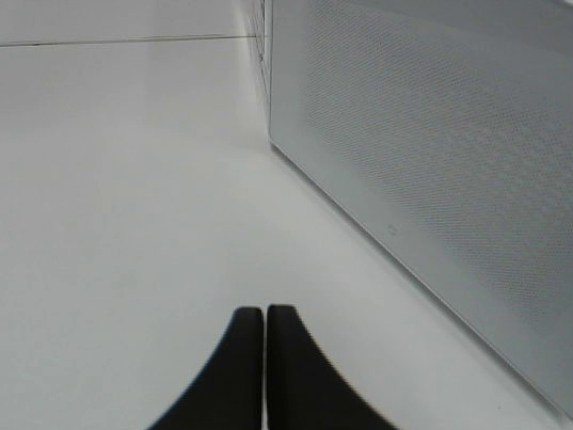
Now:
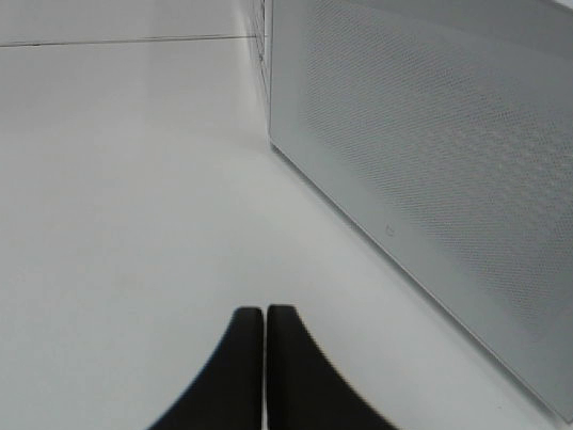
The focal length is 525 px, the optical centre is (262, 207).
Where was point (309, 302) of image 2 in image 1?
[310, 302]
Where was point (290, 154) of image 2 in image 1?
[292, 154]
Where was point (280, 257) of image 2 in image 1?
[282, 257]
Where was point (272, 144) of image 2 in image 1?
[272, 144]
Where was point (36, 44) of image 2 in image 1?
[36, 44]
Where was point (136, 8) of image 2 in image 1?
[135, 7]
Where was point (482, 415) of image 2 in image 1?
[486, 414]
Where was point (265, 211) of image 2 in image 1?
[267, 211]
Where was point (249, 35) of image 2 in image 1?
[249, 35]
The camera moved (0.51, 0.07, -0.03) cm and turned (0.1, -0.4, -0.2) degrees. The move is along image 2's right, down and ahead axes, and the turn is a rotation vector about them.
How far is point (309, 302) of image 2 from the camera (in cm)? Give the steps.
Match in image 1: (310, 302)
Lens distortion: small
With the camera's turn undone = (310, 302) rotated by (-0.1, 0.4, 0.2) degrees = (313, 303)
Shift in x = 313 - 309 = 4 px, too small to triangulate
Depth ≈ 42.2 cm
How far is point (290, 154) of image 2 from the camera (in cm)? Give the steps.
Match in image 1: (292, 154)
Lens distortion: small
With the camera's turn undone = (292, 154) rotated by (-0.1, 0.4, 0.2) degrees = (296, 155)
Shift in x = 296 - 290 = 6 px, too small to triangulate
Depth ≈ 52.0 cm
